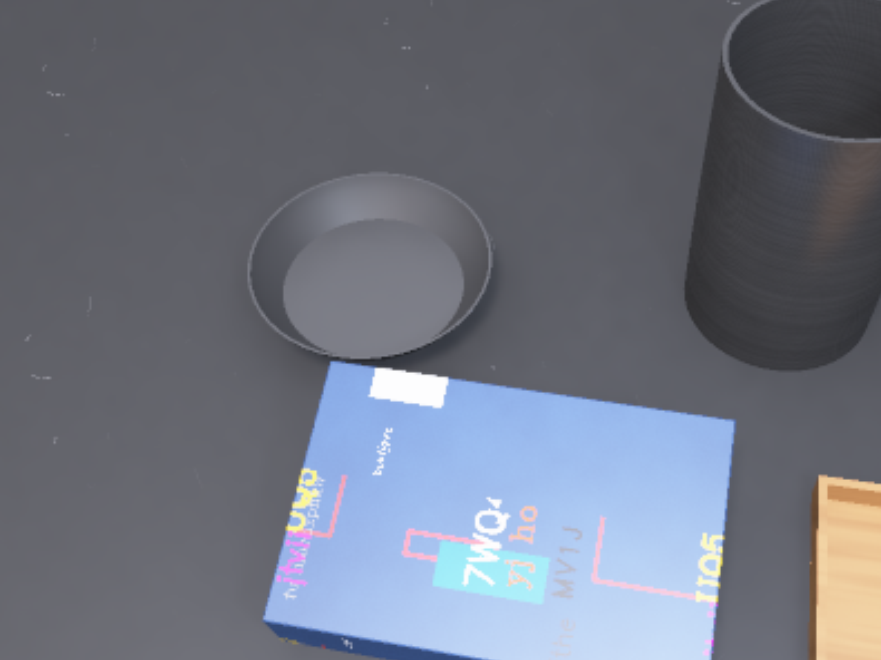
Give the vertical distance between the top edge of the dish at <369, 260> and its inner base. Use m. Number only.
0.018
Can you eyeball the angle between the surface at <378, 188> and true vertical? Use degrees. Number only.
32
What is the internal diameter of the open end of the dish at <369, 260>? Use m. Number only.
0.106
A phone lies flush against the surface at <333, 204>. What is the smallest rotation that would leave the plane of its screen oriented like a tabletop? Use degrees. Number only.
56
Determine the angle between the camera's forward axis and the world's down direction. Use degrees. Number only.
38
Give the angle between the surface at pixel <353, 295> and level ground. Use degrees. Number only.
0
